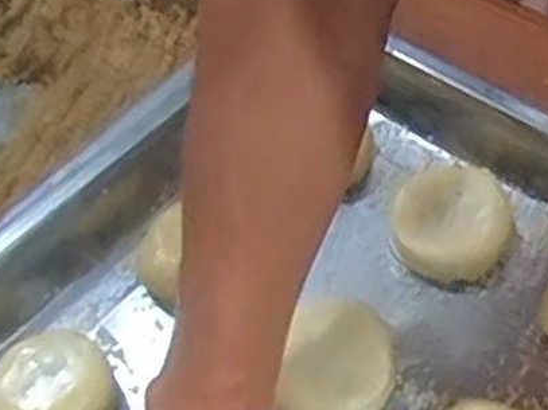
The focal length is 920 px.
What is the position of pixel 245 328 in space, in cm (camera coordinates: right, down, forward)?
(-1.0, 4.6, 34.9)

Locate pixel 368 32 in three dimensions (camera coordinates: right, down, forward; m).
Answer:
(0.034, -0.062, 0.327)

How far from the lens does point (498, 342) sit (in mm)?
447

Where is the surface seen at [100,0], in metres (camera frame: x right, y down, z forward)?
(-0.119, -0.140, 0.629)

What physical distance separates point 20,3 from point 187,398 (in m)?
0.357

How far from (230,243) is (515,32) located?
0.323 meters

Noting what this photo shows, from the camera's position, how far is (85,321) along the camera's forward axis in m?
0.460

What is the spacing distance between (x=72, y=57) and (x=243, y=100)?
12.37 inches

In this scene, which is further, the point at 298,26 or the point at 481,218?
the point at 481,218

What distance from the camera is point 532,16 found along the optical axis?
0.590 m

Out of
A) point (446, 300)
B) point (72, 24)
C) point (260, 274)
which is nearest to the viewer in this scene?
point (260, 274)

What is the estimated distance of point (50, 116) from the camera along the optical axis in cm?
56.9

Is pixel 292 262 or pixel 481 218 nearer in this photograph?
pixel 292 262

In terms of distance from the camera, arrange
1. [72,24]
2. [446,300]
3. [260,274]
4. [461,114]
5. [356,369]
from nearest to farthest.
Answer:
[260,274] < [356,369] < [446,300] < [461,114] < [72,24]

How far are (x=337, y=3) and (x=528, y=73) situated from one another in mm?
308

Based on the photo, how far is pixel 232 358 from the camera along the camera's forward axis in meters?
0.350

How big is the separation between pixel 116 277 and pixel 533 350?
0.209m

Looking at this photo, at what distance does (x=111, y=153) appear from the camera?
0.478 metres

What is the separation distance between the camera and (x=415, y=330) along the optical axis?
45.2cm

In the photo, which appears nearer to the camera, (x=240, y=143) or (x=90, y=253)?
(x=240, y=143)

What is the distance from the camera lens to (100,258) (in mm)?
481

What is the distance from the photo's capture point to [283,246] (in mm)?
345

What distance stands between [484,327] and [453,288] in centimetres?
2.6
